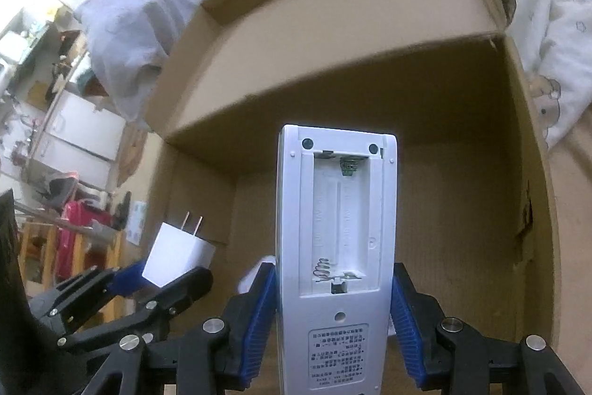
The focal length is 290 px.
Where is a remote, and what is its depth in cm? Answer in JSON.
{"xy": [336, 247], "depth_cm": 10.8}
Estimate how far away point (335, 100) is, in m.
0.174
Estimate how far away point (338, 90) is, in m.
0.163
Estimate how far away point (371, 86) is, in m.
0.157
